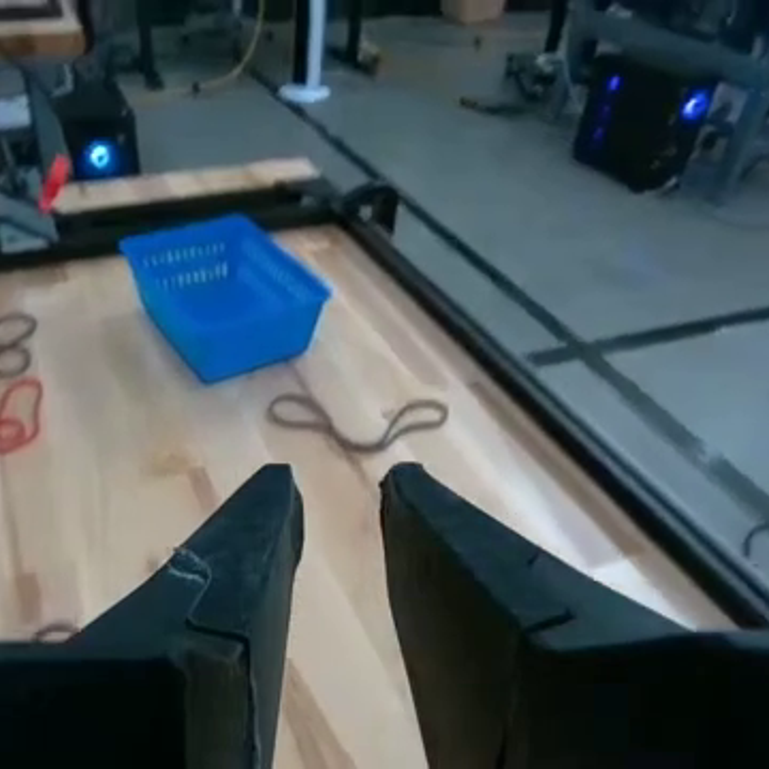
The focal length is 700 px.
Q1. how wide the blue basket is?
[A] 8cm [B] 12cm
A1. [B]

